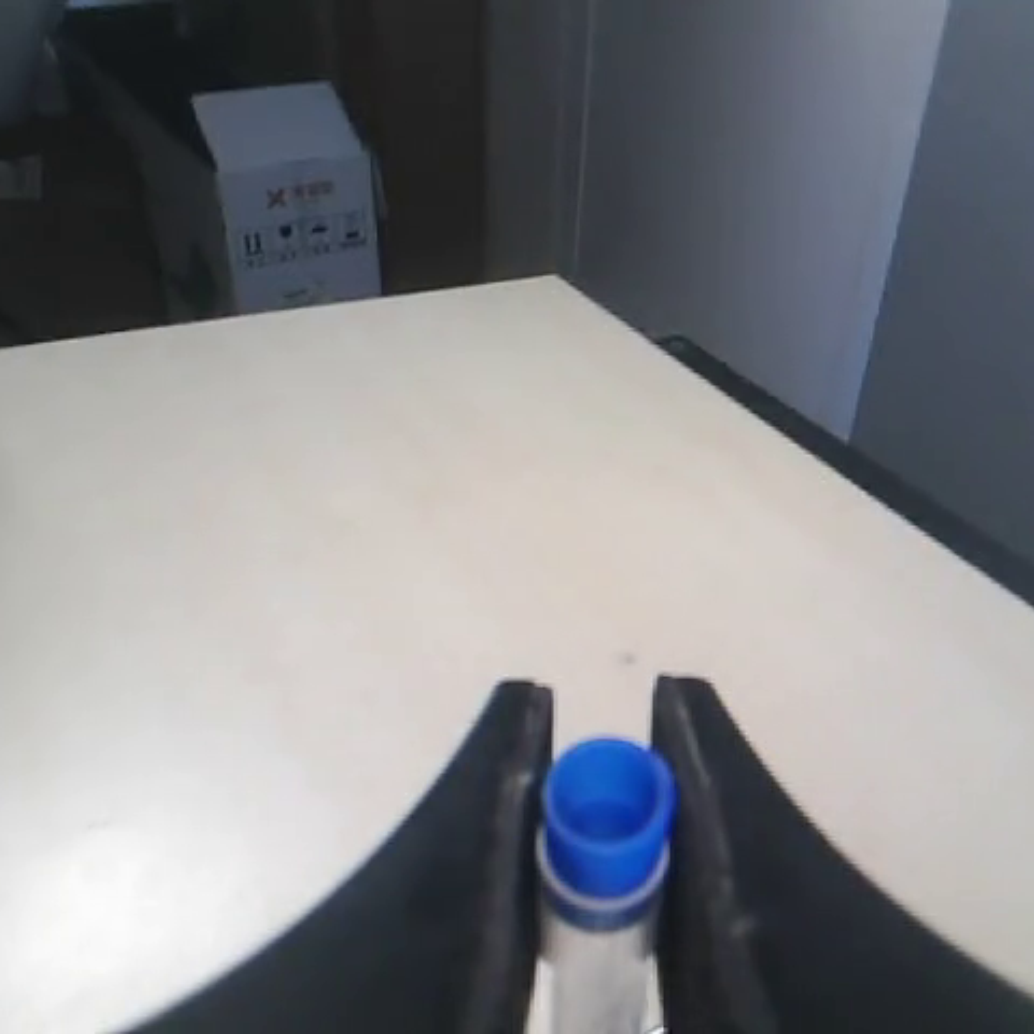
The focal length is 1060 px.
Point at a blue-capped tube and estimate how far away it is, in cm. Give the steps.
Pixel: (608, 791)
Opposite edges: (544, 881), (660, 894)
Size in the image = √((660 - 544)² + (894 - 881)²) = 117 px
Physical size ≈ 1.1 cm
Distance from the camera = focal length × physical size / size in the image = 1060 × 1.1 / 117 = 10.0 cm
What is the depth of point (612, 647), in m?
0.465
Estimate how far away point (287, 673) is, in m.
0.431
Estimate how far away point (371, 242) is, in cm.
155.7
